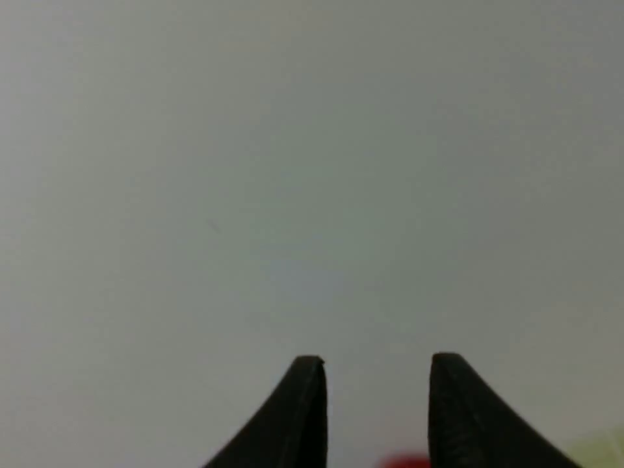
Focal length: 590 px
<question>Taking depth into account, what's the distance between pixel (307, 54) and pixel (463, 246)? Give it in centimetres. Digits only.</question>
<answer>15.2</answer>
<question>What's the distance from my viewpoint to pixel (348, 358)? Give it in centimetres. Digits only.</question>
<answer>41.6</answer>
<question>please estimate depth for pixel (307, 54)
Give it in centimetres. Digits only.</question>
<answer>33.6</answer>
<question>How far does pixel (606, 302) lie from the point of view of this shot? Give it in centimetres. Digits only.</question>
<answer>37.7</answer>
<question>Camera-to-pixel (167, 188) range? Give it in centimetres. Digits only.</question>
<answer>37.9</answer>
